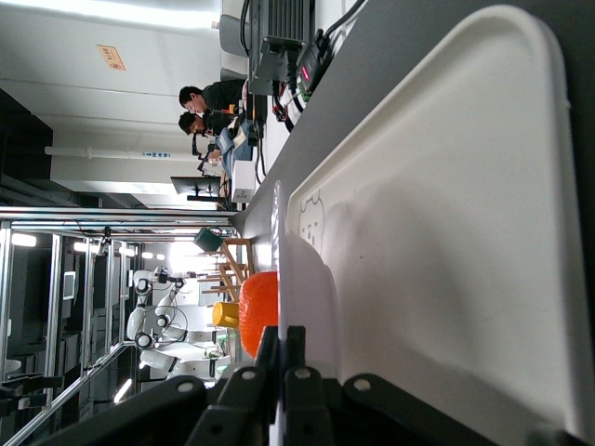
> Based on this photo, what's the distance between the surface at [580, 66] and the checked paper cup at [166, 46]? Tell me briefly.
This image doesn't seem to have a checked paper cup in it.
